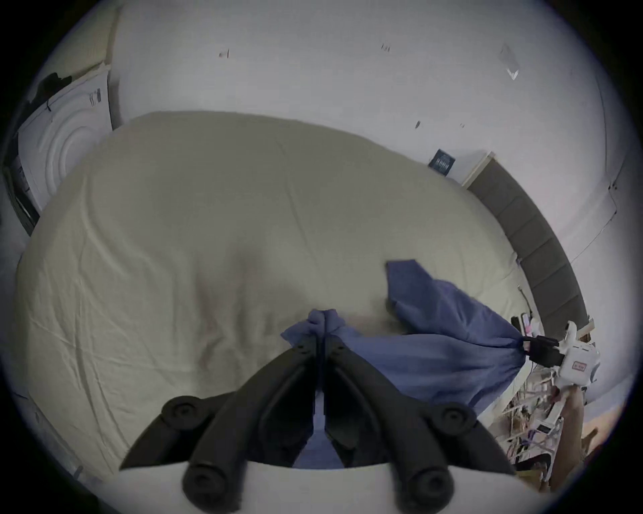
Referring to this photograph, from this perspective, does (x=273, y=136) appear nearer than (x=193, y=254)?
No

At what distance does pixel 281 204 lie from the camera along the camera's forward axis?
13.52 inches

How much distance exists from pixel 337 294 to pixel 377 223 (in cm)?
20.8

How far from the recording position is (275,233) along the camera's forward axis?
30.4 cm

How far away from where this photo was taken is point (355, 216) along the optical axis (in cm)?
39.3

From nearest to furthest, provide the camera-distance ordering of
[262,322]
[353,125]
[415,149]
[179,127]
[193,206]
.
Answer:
[262,322], [193,206], [179,127], [353,125], [415,149]

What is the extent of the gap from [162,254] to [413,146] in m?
1.17

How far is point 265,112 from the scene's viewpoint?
67.5cm

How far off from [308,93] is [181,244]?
0.82 metres

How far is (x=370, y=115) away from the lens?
0.73m

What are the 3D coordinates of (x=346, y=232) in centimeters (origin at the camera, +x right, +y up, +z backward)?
(4.8, 4.8, -35.7)

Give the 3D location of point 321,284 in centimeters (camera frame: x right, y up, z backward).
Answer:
(-0.1, -4.0, -28.0)

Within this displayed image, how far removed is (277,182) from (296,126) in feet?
1.50

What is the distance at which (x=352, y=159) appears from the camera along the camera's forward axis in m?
0.58

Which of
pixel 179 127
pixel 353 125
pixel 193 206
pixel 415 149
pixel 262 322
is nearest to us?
pixel 262 322

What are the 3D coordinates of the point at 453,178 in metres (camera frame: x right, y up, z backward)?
(0.915, 0.556, -1.040)

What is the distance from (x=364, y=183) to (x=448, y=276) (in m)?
0.33

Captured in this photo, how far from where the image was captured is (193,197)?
28.6 cm

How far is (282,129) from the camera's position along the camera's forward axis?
0.58 m

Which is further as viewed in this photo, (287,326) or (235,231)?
(235,231)

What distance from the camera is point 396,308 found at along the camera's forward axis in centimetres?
29.1

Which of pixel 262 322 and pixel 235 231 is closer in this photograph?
pixel 262 322

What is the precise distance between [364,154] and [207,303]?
2.280 feet
